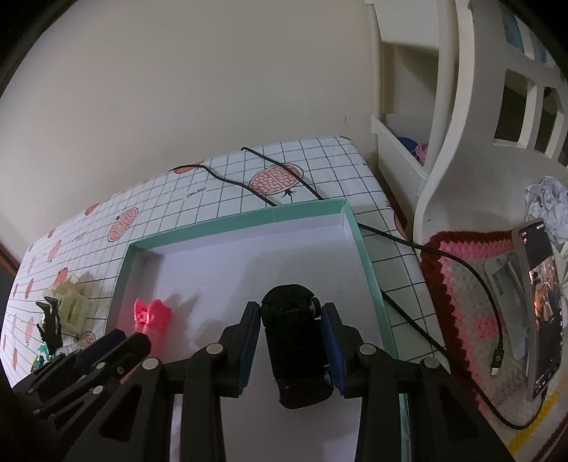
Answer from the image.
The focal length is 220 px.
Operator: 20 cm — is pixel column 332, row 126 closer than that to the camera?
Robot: no
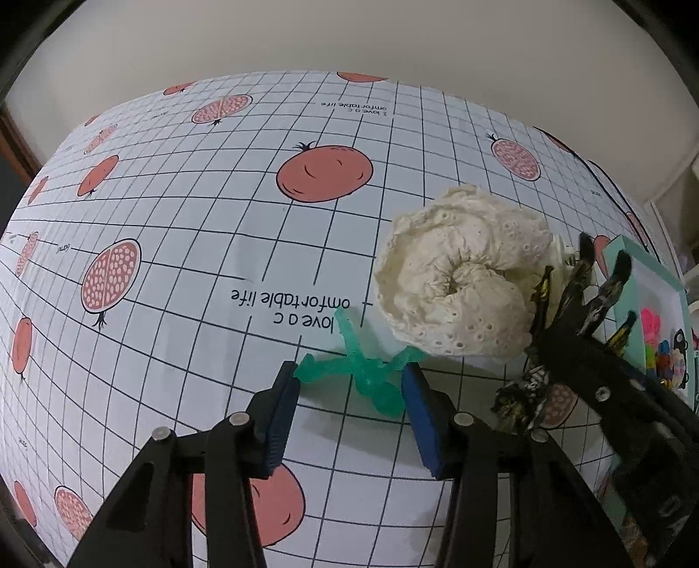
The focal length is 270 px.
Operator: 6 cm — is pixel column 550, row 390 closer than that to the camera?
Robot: no
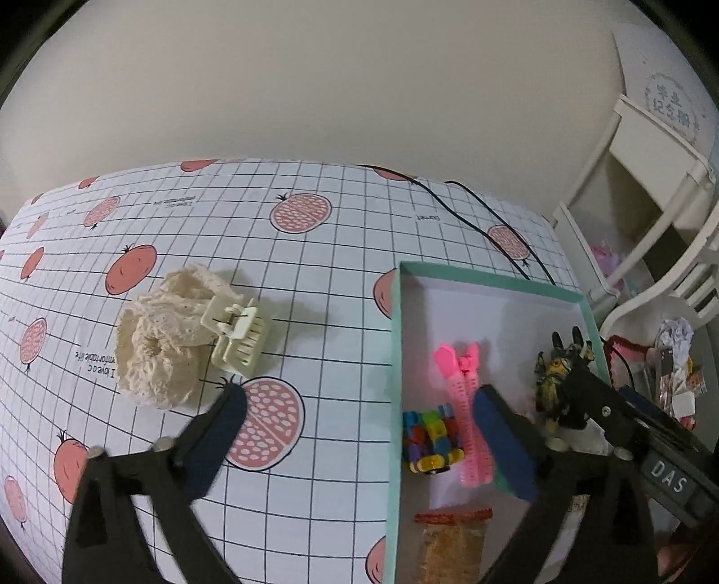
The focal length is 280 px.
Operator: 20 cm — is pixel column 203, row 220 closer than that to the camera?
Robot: no
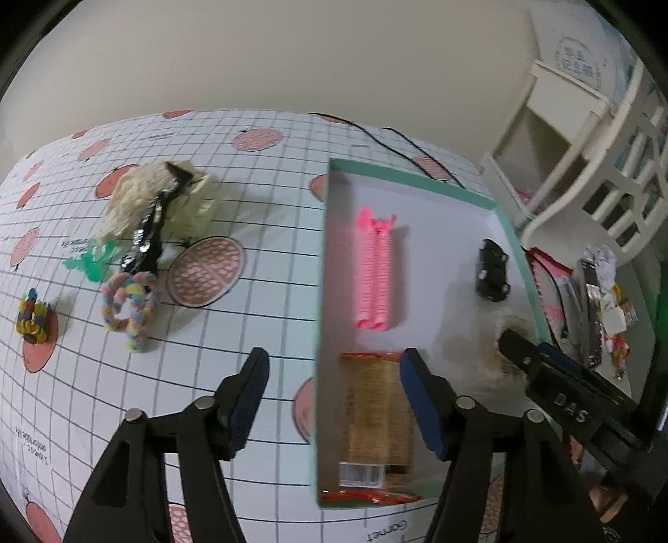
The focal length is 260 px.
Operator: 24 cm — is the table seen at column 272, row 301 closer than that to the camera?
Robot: yes
